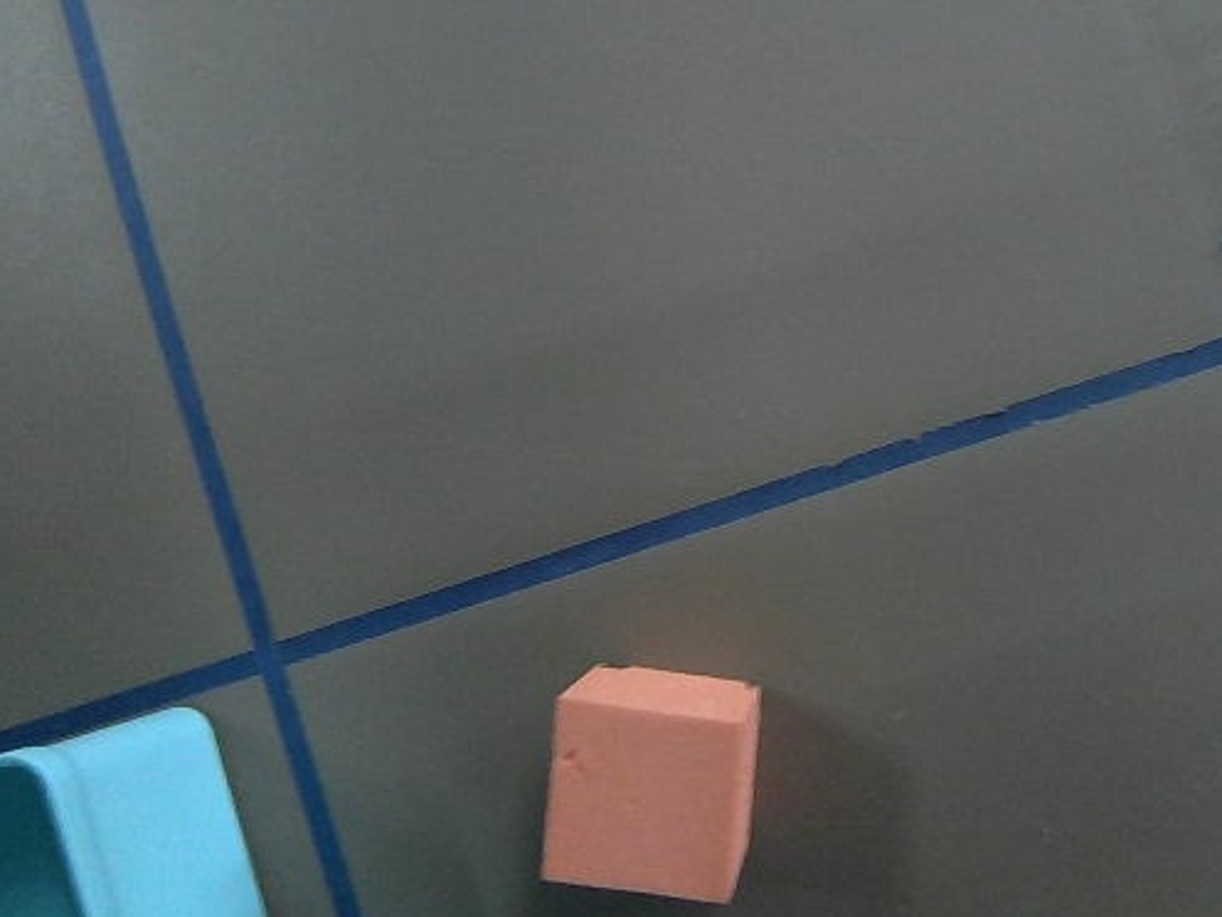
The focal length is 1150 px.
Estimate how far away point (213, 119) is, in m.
0.459
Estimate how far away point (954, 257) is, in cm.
43.4
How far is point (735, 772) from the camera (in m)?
0.373
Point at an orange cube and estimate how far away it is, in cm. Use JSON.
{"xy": [656, 748], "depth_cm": 37.5}
